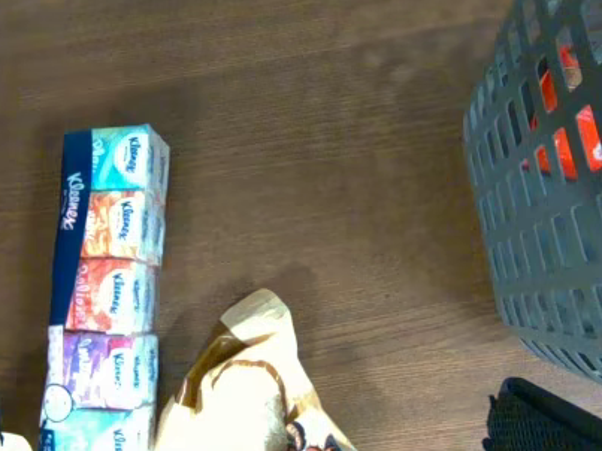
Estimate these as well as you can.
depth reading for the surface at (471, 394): 15.2 in
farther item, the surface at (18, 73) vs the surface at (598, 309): The surface at (18, 73)
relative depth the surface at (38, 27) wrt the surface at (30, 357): 2.6 in
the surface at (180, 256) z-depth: 16.2 in
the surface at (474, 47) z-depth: 17.6 in
